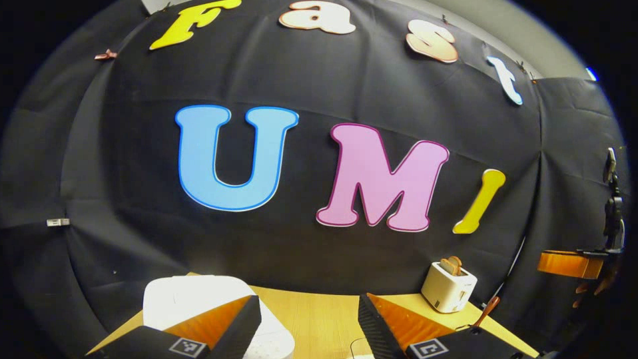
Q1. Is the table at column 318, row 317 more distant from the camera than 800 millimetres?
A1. No

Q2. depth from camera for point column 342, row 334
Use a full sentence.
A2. The estimated depth of point column 342, row 334 from the camera is 429 millimetres.

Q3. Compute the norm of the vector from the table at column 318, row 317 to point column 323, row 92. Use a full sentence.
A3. The real-world distance between the table at column 318, row 317 and point column 323, row 92 is approximately 722 millimetres.

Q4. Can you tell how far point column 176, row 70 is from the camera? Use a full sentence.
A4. In camera coordinates, point column 176, row 70 has a depth of 455 millimetres.

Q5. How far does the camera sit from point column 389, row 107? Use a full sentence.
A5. The camera is separated from point column 389, row 107 by 527 millimetres.

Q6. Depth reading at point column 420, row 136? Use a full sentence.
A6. Point column 420, row 136 lies at roughly 534 millimetres from the camera.

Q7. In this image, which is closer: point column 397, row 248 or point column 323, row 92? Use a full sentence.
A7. Looking at point column 397, row 248 and point column 323, row 92, what sits nearer the lens is point column 323, row 92.

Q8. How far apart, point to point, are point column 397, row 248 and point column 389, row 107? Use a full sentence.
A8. Measured in 3D, the distance from point column 397, row 248 to point column 389, row 107 is 473 millimetres.

